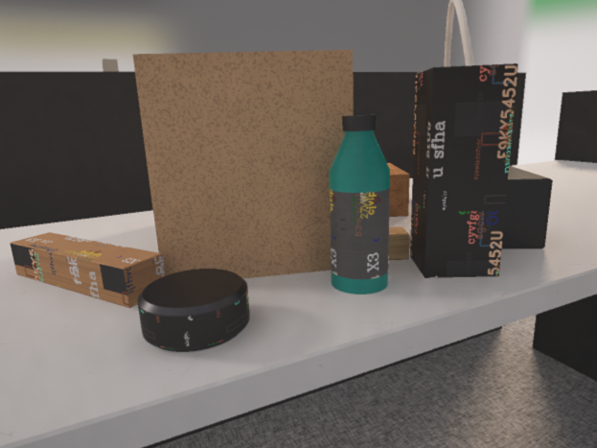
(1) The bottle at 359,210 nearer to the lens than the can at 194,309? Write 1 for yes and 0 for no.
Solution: 0
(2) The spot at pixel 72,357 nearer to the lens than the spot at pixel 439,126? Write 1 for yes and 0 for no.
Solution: 1
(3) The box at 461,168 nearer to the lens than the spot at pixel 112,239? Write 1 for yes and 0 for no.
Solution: 1
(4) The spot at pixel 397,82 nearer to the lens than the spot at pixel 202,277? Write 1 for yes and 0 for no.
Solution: 0
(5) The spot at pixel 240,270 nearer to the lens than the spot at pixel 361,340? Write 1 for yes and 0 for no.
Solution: 0
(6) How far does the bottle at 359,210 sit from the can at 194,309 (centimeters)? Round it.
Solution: 16 cm.
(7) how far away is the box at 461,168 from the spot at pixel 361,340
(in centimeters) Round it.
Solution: 19 cm.
